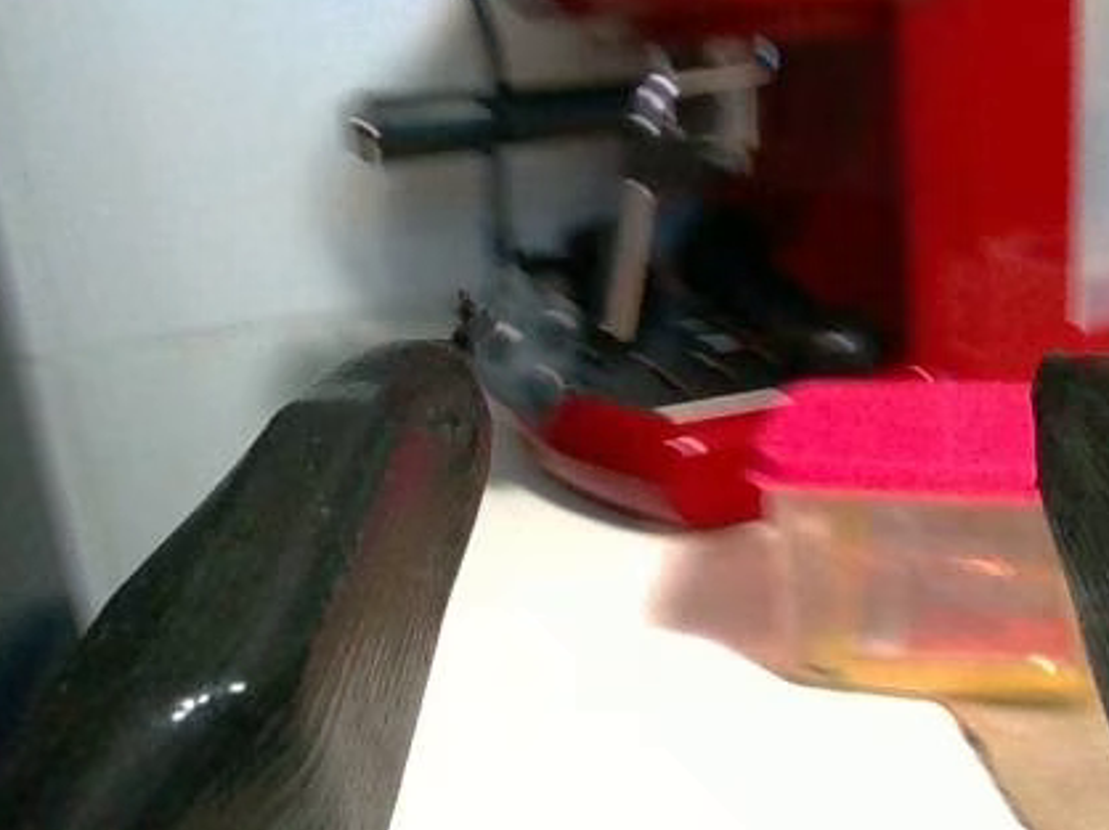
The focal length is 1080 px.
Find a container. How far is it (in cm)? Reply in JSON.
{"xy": [924, 529], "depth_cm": 27.4}
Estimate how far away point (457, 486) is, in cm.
9.2
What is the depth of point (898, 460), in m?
0.284
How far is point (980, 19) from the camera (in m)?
0.389
